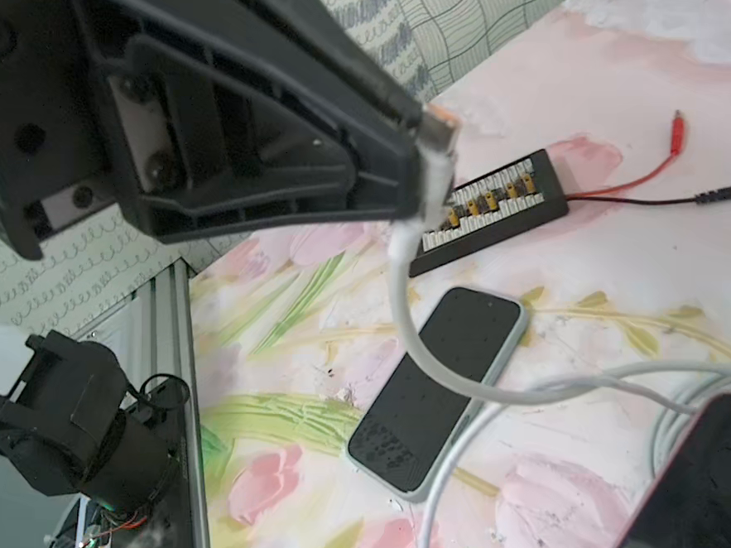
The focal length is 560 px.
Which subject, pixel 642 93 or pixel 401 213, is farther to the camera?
pixel 642 93

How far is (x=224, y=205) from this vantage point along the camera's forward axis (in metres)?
0.14

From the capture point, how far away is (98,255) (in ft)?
2.29

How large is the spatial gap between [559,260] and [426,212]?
33.5 cm

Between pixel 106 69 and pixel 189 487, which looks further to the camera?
pixel 189 487

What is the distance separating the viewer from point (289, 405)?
46.7cm

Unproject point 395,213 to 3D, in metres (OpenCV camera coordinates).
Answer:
(0.006, -0.012, 0.113)

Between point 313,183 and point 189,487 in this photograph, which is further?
point 189,487

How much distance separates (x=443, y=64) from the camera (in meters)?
0.71

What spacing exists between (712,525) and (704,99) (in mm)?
334

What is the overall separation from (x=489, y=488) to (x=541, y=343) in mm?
100

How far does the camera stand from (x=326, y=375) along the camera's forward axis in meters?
0.47

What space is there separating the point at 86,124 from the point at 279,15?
0.06 m

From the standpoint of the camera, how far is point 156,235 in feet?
0.48

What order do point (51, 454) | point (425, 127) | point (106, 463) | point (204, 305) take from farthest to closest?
point (204, 305) → point (106, 463) → point (51, 454) → point (425, 127)

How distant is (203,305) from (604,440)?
450mm

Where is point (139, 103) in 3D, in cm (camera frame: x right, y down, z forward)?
(-5.2, -3.7, 12.9)

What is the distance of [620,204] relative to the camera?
1.394ft

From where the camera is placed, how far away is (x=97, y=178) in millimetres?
146

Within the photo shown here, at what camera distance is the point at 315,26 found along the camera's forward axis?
0.12 m

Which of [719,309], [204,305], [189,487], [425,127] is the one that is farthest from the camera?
[204,305]

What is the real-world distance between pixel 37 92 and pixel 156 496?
1.306 ft

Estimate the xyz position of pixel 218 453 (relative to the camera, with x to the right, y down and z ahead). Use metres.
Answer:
(-0.124, 0.140, 0.473)
